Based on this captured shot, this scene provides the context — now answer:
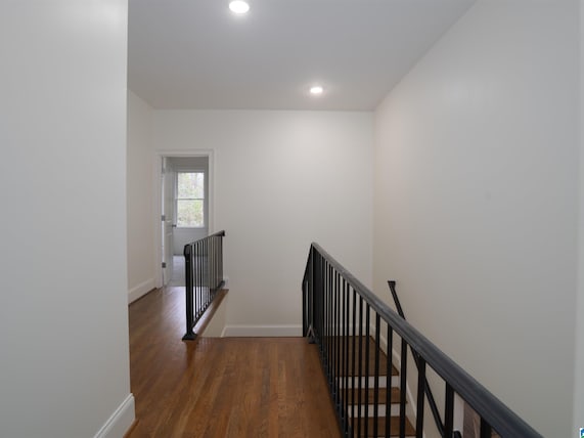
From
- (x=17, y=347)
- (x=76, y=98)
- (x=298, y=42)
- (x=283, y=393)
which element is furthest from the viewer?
(x=298, y=42)

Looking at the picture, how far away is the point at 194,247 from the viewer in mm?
3064

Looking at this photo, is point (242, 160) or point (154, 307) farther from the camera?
point (242, 160)

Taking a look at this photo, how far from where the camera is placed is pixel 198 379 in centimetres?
215

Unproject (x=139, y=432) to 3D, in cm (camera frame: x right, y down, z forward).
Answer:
(-84, 117, 161)

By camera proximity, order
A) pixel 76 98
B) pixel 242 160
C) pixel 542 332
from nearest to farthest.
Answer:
1. pixel 76 98
2. pixel 542 332
3. pixel 242 160

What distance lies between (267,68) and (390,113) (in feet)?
5.68

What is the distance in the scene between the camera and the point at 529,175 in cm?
175

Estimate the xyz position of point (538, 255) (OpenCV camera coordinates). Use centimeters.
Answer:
(133, 20, 169)

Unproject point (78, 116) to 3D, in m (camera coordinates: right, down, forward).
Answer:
(-0.87, -0.42, 1.17)

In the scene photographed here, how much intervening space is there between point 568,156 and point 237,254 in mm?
3819

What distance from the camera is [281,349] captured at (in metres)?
2.68

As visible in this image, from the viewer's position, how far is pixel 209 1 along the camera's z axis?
212 cm

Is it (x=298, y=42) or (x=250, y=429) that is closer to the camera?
(x=250, y=429)

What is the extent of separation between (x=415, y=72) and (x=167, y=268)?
4.33m

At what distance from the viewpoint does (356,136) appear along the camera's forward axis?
461 cm

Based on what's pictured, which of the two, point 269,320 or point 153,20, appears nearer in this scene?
point 153,20

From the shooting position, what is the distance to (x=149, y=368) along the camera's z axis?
227cm

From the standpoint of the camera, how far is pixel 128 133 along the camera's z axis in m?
3.67

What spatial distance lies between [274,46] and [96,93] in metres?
1.89

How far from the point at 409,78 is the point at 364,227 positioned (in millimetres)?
2129

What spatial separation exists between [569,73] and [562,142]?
326 millimetres

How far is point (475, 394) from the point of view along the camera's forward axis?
63 cm
